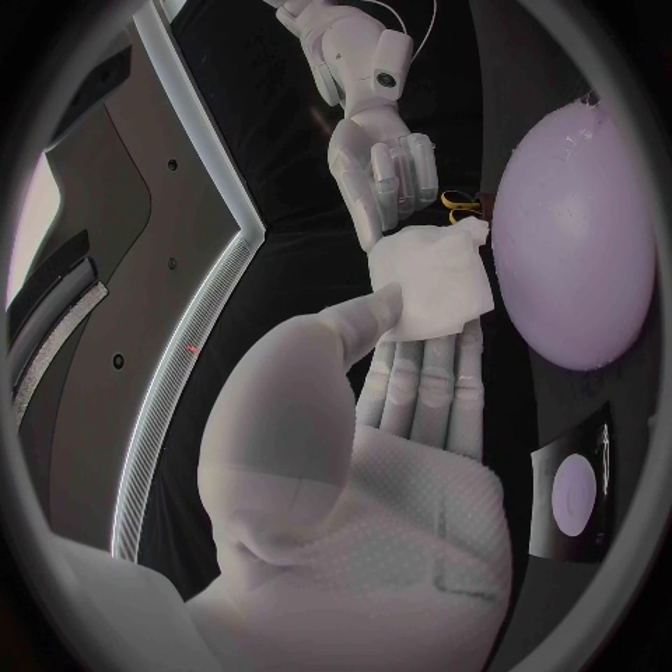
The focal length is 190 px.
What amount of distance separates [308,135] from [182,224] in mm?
894

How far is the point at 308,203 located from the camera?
3.706ft

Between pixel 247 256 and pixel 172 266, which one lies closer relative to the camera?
pixel 172 266

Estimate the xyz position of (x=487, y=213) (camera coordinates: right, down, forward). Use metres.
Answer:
(0.260, -0.172, 0.242)

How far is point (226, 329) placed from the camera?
1.105m

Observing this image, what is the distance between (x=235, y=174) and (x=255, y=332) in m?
1.006

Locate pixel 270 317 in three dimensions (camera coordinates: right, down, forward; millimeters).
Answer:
(-358, -86, 971)

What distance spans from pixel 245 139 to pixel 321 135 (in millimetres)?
579

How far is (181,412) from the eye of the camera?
94.8 centimetres

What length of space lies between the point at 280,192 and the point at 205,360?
3.426ft

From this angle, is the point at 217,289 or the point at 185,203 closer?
the point at 185,203

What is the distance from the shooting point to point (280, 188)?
111.5 centimetres

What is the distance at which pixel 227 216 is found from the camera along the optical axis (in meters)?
1.158

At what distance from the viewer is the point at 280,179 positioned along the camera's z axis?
1.065 m

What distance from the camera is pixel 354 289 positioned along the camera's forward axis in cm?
83.1

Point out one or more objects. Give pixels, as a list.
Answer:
- mask (437, 280)
- balloon (574, 238)

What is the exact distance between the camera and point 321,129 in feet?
2.414
